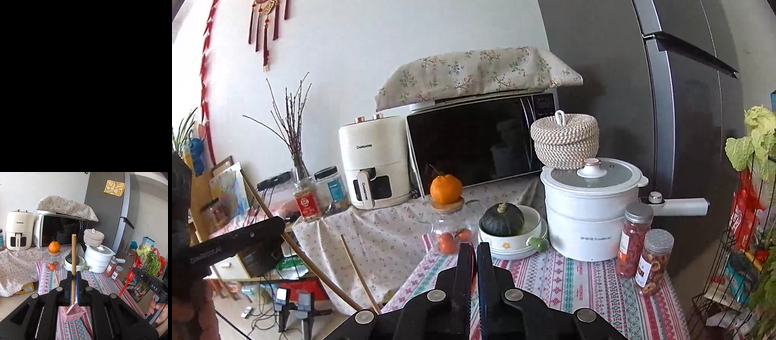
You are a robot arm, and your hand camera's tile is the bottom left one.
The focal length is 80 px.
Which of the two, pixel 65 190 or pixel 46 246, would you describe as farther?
pixel 65 190

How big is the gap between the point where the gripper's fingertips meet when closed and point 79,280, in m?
0.037

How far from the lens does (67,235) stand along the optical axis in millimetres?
653

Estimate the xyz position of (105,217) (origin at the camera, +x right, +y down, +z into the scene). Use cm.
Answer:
(24.1, -41.6, 77.3)

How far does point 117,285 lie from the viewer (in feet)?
1.755

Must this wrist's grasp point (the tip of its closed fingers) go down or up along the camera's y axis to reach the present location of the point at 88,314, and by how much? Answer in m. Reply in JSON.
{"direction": "down", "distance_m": 0.244}

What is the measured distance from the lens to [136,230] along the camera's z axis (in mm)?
2325

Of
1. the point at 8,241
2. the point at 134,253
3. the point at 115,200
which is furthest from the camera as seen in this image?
the point at 134,253

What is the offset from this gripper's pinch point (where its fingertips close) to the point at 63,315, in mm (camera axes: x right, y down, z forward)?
(-60, 221, 123)

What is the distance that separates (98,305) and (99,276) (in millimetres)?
568

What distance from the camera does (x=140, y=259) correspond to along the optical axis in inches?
21.44

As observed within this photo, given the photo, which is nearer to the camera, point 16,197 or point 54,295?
point 54,295

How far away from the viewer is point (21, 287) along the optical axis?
435mm

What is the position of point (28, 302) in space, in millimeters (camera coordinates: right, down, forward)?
(-47, 42, 47)

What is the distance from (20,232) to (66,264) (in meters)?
0.399

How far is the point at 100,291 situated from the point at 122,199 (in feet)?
2.755

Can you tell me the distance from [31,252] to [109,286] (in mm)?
632

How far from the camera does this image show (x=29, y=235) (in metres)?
0.471

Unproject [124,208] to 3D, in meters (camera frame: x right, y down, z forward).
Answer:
(0.411, -0.456, 0.606)

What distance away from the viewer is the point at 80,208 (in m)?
0.575

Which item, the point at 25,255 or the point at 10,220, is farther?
the point at 25,255

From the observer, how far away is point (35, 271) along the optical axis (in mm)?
608

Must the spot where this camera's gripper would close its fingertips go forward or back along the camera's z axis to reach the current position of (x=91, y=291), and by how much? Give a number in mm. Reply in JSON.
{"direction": "back", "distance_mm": 58}

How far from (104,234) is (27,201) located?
876mm

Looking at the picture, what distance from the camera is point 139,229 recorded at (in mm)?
2241

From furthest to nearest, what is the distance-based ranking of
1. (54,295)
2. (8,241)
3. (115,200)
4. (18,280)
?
(115,200) → (18,280) → (8,241) → (54,295)

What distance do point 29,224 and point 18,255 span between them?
246 mm
